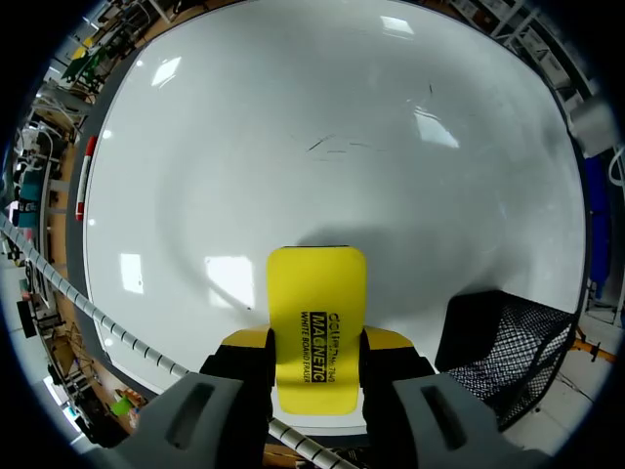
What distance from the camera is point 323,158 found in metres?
0.139

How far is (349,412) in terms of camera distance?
9.1cm

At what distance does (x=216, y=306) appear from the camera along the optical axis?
0.470 ft

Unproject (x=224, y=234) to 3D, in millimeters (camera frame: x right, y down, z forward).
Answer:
(-69, -4, 142)

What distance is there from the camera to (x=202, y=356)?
0.145 m

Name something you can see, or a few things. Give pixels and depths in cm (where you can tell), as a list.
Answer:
- mesh holder [498,342]
- whiteboard [294,128]: 13.9 cm
- eraser [317,317]: 9.4 cm

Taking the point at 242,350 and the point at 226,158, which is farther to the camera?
the point at 226,158

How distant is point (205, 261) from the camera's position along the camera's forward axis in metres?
0.143

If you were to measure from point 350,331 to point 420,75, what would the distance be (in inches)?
8.88

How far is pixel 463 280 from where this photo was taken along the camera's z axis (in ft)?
0.447

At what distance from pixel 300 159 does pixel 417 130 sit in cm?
9.9

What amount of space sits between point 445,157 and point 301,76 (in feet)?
0.462

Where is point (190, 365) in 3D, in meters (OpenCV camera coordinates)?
(-0.125, 0.125, 0.146)

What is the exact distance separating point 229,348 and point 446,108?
0.238 m

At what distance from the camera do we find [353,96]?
0.137 meters

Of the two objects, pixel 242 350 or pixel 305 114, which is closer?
pixel 242 350

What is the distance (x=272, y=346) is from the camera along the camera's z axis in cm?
9.0
